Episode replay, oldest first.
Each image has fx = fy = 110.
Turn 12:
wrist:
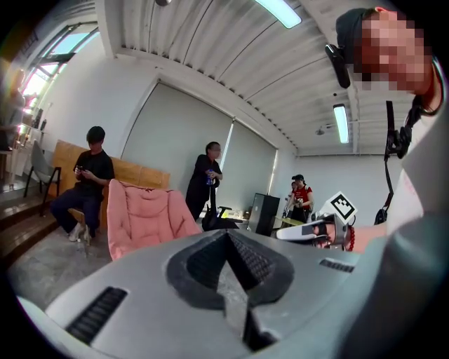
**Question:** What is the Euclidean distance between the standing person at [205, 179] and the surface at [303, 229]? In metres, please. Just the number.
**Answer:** 1.33

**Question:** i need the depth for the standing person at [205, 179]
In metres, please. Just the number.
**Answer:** 1.44

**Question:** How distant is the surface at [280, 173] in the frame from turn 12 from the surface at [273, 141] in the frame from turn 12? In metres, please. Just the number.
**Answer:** 0.91

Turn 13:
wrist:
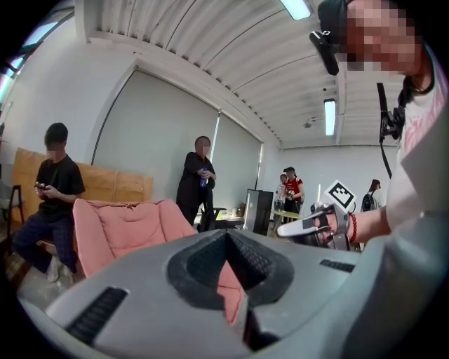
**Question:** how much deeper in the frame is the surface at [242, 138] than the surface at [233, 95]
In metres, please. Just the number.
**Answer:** 0.60

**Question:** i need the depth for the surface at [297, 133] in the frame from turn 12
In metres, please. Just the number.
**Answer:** 2.32

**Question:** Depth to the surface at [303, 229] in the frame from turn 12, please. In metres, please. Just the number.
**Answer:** 0.17

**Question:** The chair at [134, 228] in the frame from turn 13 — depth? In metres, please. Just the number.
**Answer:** 0.41

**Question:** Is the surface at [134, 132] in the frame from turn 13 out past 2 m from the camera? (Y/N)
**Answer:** N

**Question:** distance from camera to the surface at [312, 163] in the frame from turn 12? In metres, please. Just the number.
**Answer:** 2.64

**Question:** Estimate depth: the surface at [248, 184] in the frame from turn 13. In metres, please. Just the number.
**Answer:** 2.60

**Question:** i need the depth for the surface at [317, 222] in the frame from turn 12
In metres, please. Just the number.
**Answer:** 0.16

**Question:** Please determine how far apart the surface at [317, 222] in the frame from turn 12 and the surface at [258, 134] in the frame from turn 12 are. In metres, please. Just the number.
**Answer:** 2.66

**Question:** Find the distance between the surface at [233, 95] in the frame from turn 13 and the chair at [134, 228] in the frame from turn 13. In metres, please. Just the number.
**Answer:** 2.44

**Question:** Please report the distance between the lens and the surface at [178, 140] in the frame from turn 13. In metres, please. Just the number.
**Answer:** 1.48

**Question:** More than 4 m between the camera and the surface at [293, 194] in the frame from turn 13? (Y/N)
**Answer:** N

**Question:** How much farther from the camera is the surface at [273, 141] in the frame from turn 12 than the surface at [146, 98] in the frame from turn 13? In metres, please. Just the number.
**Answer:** 1.48

